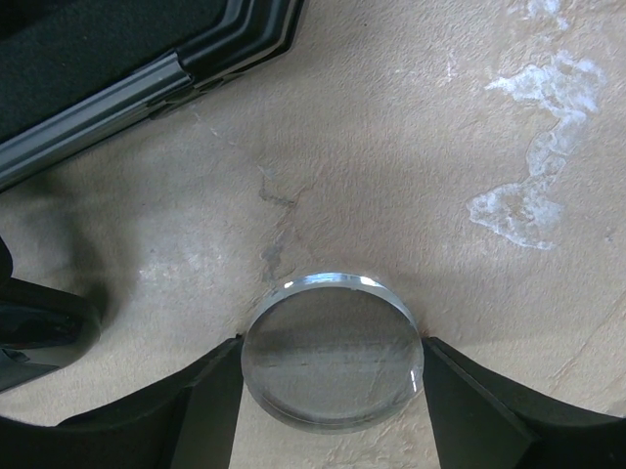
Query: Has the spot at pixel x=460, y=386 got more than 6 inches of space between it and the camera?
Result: no
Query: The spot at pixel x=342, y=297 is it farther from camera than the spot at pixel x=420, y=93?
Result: yes
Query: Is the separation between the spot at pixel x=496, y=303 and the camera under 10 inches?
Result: yes
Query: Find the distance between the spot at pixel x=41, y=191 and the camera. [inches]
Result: 5.4 inches
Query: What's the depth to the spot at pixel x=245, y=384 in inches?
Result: 6.2 inches
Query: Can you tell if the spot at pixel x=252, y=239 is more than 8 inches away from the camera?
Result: no
